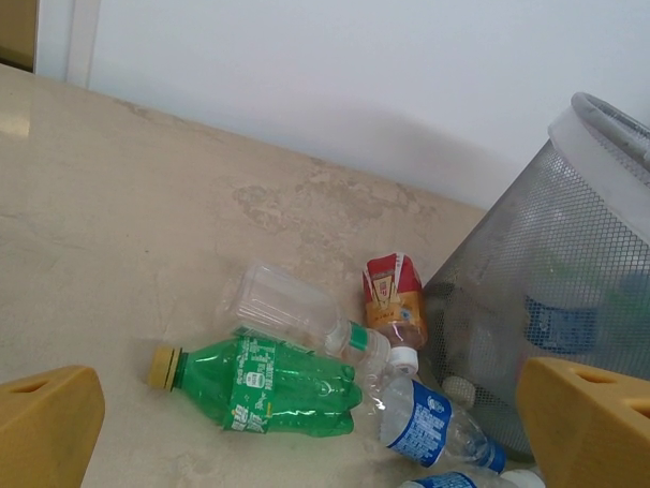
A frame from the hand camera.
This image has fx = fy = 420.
finger-to-green bottle gap: 228 mm.
the blue label near [422, 439] approach depth from the fingertips: 161 mm.
Tool tip up/down in camera frame to the blue label near [422, 439]: Down.
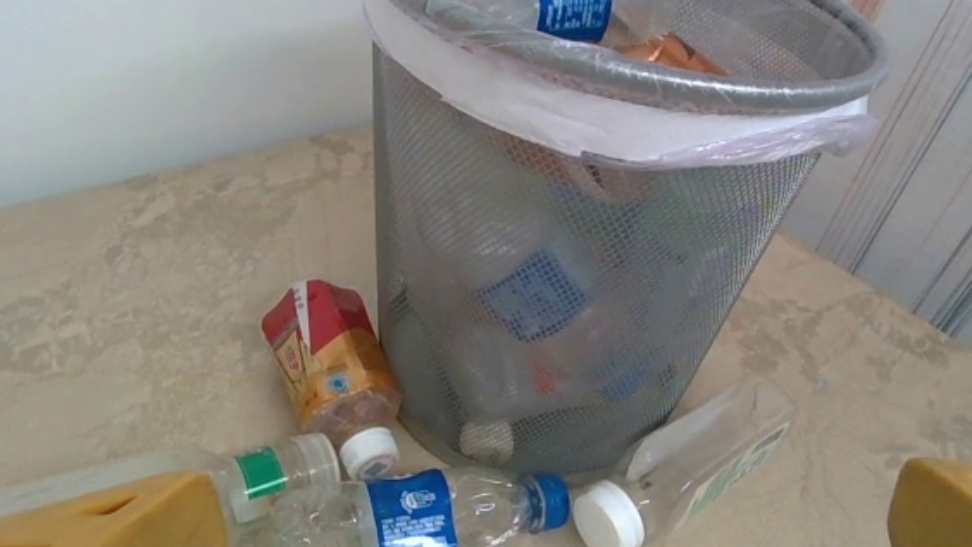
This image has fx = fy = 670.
finger-to-bin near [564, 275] gap: 204 mm.
the blue label near [411, 508] approach depth from the fingertips: 178 mm.
Tool tip up/down in camera frame to the blue label near [411, 508]: Down.
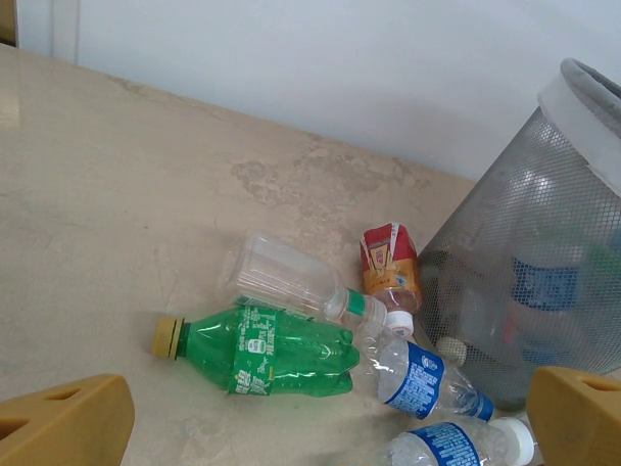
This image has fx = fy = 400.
finger-to-blue label near [447, 441] gap: 259 mm.
the green bottle approach depth from the fingertips: 167 mm.
